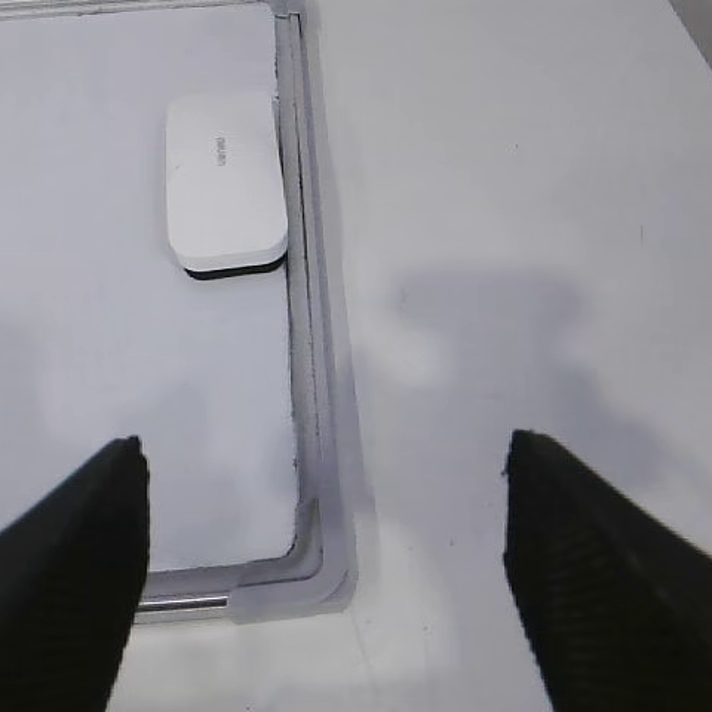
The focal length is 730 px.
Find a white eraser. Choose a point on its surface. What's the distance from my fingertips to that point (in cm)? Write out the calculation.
Where the fingertips would meet: at (324, 481), depth ≈ 12.1 cm
White eraser: at (227, 218), depth ≈ 37.9 cm
Forward = object depth - fingertip depth = 37.9 - 12.1 = 25.8 cm
Right of the fingertips ≈ -5.3 cm
Down from the fingertips ≈ -8.3 cm
Distance = √(forward² + right² + down²) = √(25.8² + (-5.3)² + (-8.3)²) = 27.6 cm
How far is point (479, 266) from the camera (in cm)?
40.5
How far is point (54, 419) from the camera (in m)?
0.343
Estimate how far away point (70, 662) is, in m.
0.089
